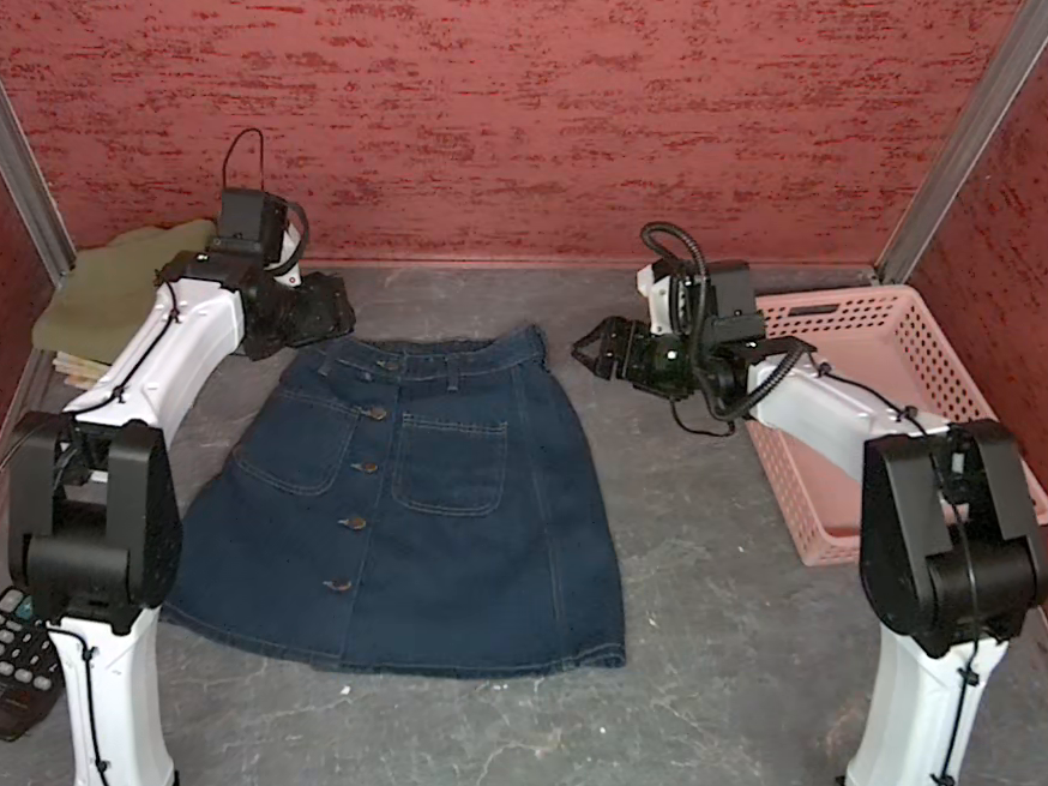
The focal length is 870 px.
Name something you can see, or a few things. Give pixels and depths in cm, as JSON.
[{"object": "dark blue skirt", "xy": [425, 504], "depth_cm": 98.6}, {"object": "olive green skirt", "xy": [102, 292], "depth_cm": 115.1}, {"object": "floral pastel skirt", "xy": [66, 361], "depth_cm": 109.4}]
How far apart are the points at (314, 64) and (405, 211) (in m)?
0.250
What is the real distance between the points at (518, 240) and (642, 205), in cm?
17.8
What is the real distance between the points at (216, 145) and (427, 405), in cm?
43.1
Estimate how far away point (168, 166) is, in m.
1.143
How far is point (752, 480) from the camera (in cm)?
103.6
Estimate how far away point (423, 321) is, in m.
1.177
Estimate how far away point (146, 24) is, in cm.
98.7
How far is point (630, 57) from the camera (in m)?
1.018
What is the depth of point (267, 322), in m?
0.823
